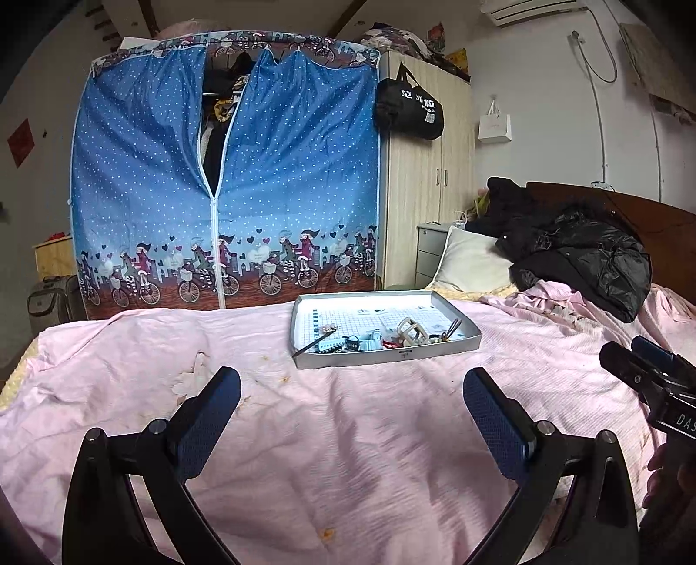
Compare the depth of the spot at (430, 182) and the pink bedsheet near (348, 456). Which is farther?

The spot at (430, 182).

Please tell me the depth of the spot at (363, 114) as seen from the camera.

About 1.093 m.

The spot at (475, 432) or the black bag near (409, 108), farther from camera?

The black bag near (409, 108).

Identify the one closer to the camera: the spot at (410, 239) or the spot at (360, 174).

The spot at (360, 174).

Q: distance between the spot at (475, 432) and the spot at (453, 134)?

About 1.673 m.

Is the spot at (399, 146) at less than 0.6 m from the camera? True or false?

False.

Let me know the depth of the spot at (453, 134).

About 1.365 m.

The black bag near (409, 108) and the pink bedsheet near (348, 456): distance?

About 1.353 m.

